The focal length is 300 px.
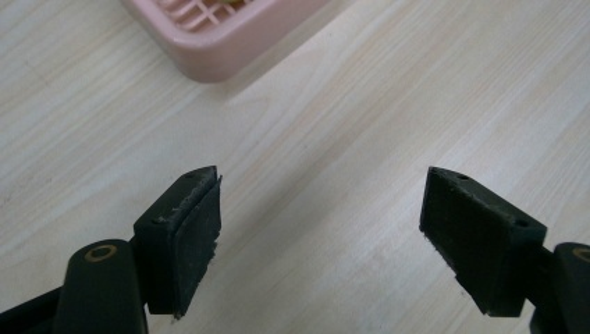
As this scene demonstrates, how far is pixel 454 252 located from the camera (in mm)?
83

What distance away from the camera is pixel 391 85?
0.17m

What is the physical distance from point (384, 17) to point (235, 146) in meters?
0.12

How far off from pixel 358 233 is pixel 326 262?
0.88 inches

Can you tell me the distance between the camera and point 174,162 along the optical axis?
15.4 centimetres

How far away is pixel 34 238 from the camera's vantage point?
14.5cm

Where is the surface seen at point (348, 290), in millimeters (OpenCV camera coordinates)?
(27, 63, 154)

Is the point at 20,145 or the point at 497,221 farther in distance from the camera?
the point at 20,145

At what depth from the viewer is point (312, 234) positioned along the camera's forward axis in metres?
0.16

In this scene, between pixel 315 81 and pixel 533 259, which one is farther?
pixel 315 81

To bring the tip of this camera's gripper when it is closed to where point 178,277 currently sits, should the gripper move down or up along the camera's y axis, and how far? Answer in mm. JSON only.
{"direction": "down", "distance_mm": 18}

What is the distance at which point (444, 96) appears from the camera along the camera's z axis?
17.2 centimetres

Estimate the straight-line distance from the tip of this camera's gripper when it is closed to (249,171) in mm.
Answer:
55

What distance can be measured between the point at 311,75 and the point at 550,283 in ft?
0.45

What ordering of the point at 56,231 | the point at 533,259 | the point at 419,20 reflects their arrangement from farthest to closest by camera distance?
the point at 419,20
the point at 56,231
the point at 533,259

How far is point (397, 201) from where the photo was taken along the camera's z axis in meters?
0.16

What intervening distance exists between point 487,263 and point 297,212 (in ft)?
0.32

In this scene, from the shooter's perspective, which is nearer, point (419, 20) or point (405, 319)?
point (405, 319)

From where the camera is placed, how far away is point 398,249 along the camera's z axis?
158 millimetres

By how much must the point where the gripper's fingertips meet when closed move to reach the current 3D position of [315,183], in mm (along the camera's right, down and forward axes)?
(1, 1, 45)

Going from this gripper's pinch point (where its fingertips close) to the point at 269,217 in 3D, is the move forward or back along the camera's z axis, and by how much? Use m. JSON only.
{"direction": "forward", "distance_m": 0.041}

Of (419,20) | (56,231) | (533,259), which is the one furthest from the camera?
(419,20)

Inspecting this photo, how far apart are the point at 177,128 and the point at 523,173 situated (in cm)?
19.3

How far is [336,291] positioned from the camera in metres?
0.15

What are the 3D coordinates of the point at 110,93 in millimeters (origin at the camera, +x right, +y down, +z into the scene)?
(-96, -38, 156)

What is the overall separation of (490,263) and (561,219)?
14.2cm

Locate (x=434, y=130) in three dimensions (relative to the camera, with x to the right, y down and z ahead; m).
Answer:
(0.078, -0.021, 0.169)
